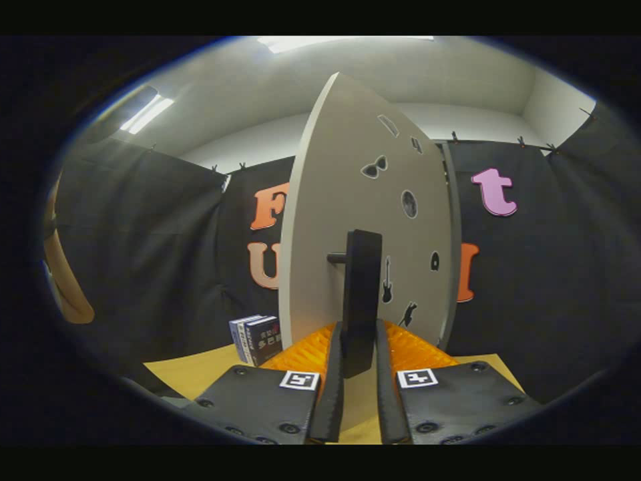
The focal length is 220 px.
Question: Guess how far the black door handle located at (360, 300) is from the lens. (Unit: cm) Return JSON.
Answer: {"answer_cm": 13.3}

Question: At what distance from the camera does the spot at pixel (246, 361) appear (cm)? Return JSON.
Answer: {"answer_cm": 65.9}

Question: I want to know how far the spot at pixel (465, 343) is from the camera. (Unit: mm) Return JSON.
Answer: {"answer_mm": 677}

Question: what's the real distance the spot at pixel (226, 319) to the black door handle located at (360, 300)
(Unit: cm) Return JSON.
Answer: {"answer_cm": 140.1}

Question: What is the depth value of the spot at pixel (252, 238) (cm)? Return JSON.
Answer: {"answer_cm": 127.5}

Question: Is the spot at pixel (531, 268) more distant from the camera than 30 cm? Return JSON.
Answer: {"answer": true}

